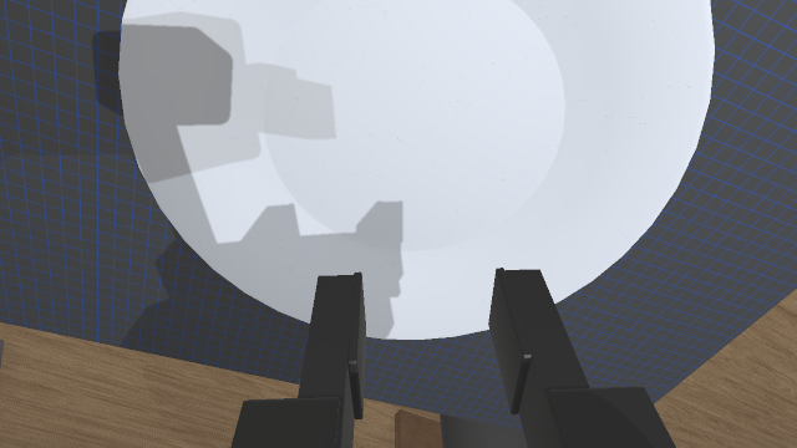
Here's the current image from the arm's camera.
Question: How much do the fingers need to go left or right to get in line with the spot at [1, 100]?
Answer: 0.190 m to the left

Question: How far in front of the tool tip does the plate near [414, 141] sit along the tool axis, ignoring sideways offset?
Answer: 0.109 m

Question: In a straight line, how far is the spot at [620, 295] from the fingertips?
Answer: 0.210 m

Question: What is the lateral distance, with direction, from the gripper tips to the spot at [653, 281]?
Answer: 0.154 m to the right

